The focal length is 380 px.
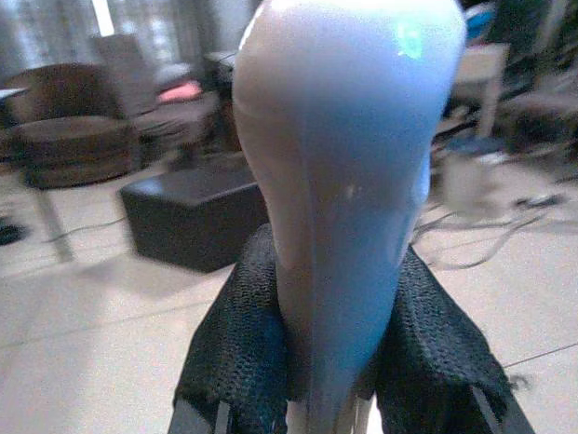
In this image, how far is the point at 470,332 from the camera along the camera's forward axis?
60mm

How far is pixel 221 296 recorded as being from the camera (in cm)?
6.5

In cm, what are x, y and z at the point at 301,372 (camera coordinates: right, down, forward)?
(0.2, 2.8, 6.7)

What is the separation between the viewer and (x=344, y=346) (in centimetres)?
6.1

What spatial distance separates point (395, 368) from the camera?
2.43 inches

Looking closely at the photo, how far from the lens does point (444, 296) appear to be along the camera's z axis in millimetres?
65

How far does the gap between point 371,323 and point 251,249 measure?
0.084ft

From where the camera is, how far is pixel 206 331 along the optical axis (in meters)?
0.06

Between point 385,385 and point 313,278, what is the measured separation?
2.6cm

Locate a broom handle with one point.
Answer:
(348, 180)

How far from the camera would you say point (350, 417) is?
2.94 inches

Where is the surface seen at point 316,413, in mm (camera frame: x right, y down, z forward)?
(5, 38, 72)

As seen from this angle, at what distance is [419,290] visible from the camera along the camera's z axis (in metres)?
0.06
